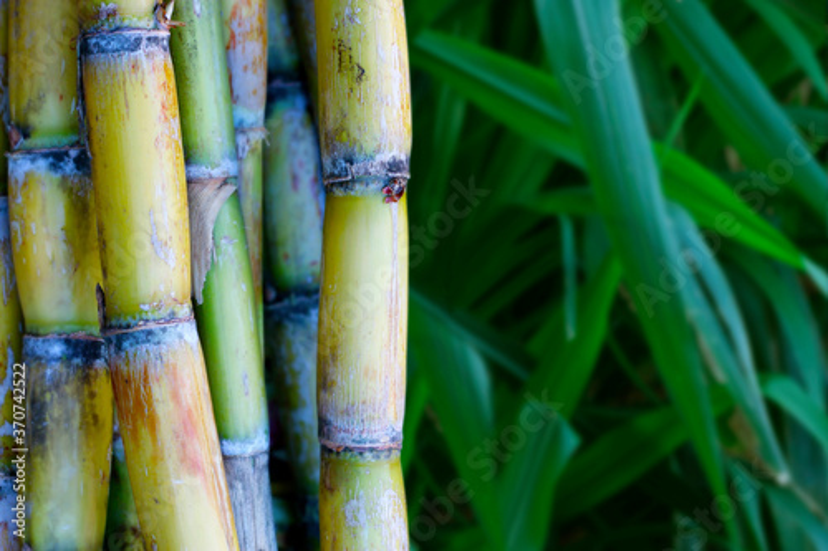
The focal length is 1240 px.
Tell me the actual length of the sugarcane joint ring seen at (123, 42). Use mm. Roughly is fine.
Answer: 35
